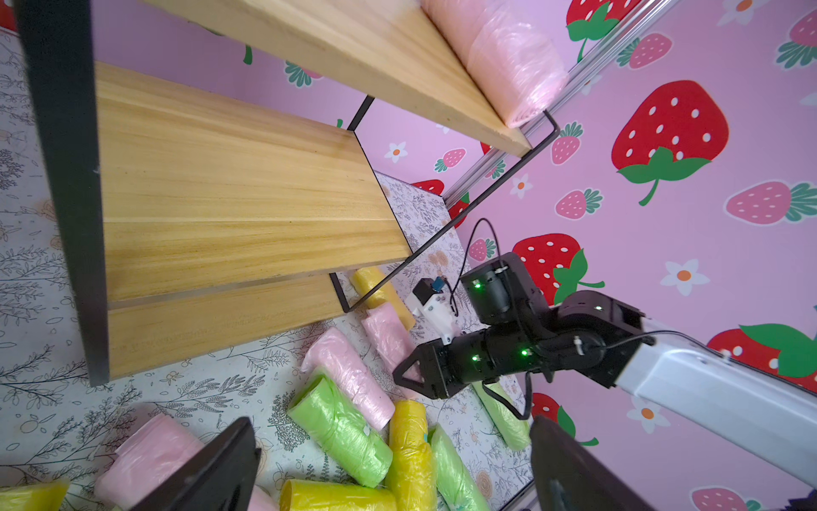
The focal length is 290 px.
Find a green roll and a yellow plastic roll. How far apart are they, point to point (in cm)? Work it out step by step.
Green roll: at (321, 410), depth: about 32.8 cm
Yellow plastic roll: at (370, 275), depth: about 47.9 cm
Gap across the image: about 14.5 cm
Depth gap = 47.9 - 32.8 = 15.1 cm
Total distance = sqrt(gap across the image^2 + depth gap^2) = sqrt(14.5^2 + 15.1^2) = 20.9 cm
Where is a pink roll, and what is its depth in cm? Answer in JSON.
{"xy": [509, 57], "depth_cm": 20.7}
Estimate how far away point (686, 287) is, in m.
0.519
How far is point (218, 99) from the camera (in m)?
0.287
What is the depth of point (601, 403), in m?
0.599
